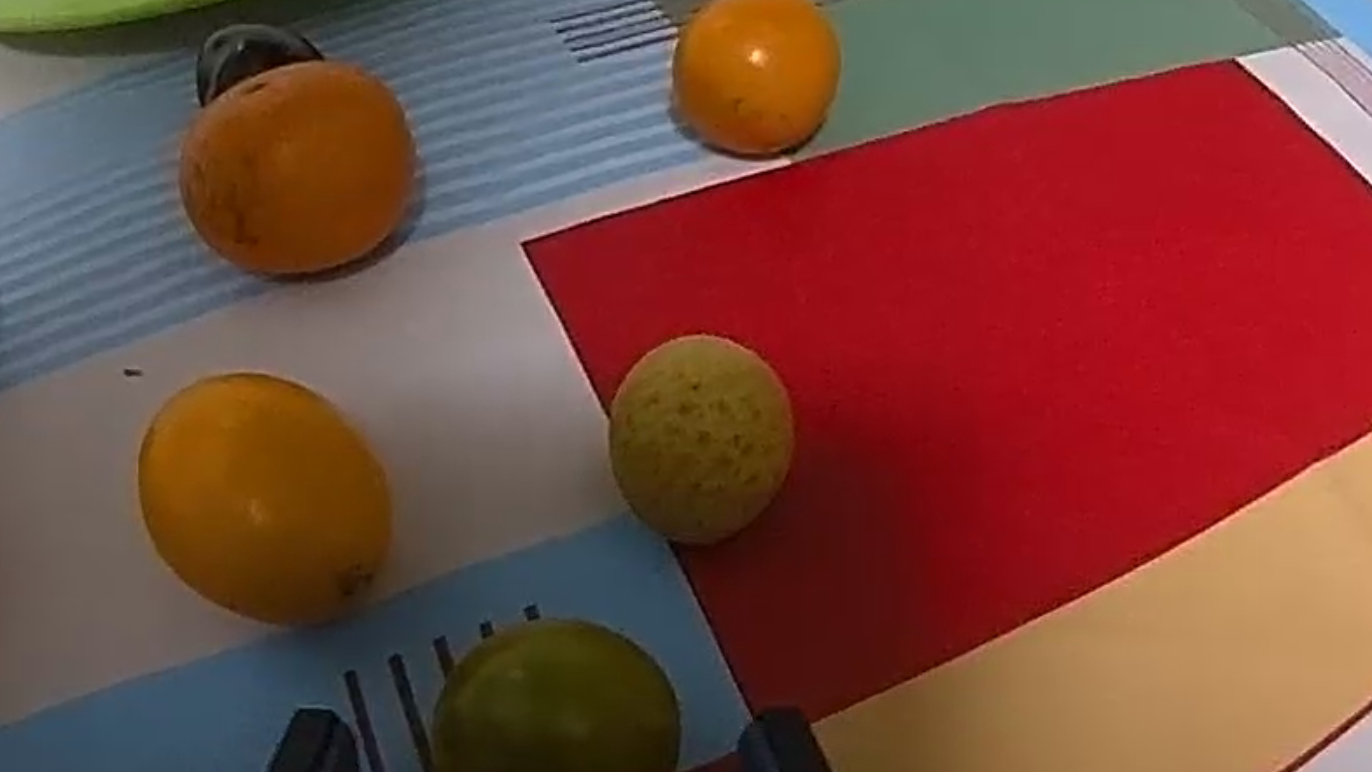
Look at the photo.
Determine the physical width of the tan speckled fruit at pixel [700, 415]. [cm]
2.4 cm
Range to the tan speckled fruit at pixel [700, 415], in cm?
13.6 cm
